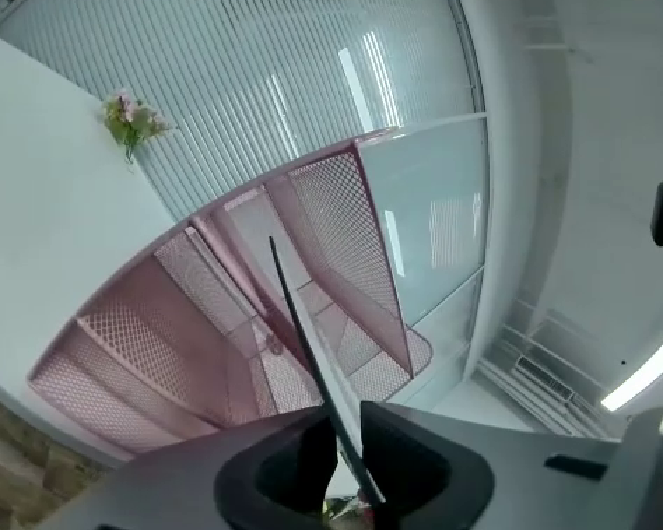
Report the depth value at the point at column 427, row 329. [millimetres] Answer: Depth: 1416 millimetres.
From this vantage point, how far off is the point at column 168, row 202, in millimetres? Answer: It's about 529 millimetres away.
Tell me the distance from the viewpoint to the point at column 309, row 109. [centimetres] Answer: Roughly 61.3 centimetres.
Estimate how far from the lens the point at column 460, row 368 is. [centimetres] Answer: 228.6 centimetres, roughly.
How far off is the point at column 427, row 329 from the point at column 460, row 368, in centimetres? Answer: Approximately 158.9 centimetres.
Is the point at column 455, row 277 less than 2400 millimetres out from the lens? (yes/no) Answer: Yes.
